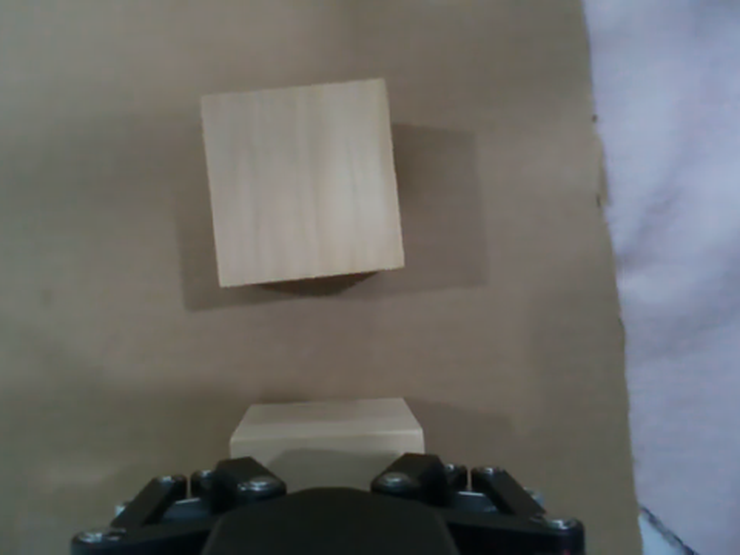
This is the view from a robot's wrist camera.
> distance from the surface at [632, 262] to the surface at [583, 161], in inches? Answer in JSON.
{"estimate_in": 1.8}
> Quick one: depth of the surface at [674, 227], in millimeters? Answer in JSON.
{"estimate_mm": 293}
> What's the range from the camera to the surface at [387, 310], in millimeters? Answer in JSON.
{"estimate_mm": 281}
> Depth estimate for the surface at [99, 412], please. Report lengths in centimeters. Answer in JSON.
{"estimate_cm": 27.2}
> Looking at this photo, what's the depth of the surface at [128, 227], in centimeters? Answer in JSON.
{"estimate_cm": 27.2}
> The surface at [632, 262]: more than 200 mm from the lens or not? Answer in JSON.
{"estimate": true}
